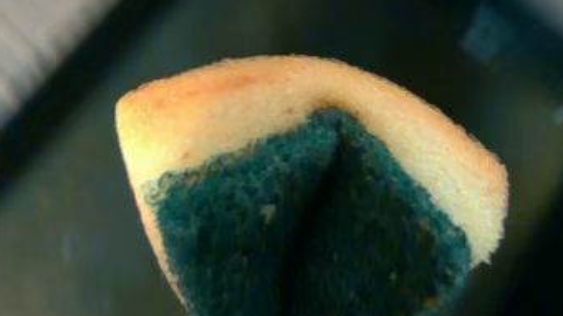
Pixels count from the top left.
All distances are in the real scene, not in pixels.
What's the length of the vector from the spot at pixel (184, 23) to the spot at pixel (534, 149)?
Just about 15.9 cm.

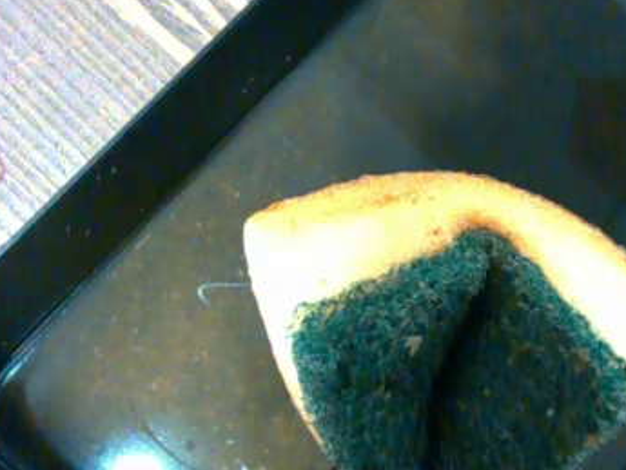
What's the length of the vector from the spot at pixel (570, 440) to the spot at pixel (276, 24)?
Just about 12.8 cm.

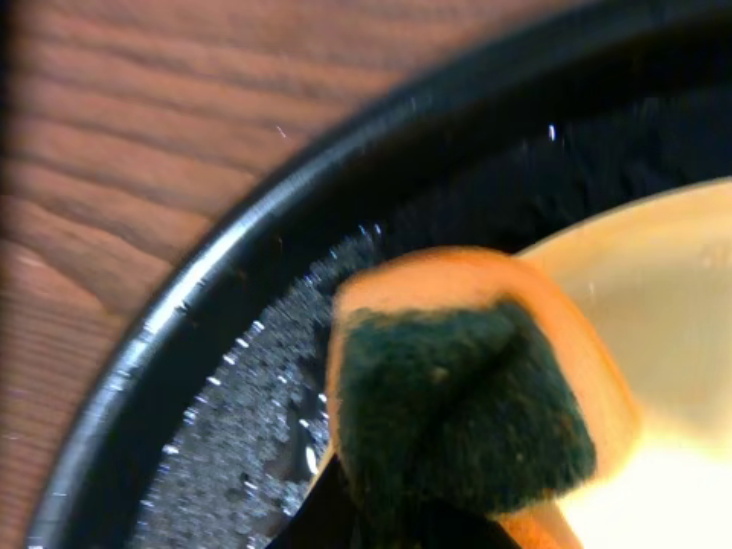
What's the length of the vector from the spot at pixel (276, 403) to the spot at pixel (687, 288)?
Just about 9.6 cm.

